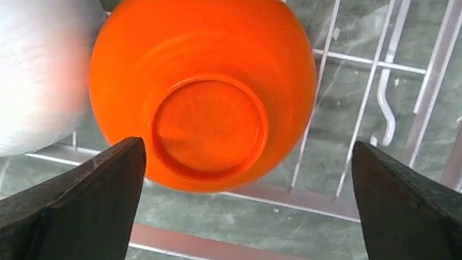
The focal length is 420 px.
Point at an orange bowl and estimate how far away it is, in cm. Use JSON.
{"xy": [203, 71], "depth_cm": 16.1}
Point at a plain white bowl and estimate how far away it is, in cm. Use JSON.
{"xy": [6, 17], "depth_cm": 17.5}
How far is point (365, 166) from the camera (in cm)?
13.1
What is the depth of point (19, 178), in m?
0.313
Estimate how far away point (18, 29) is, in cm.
17.7
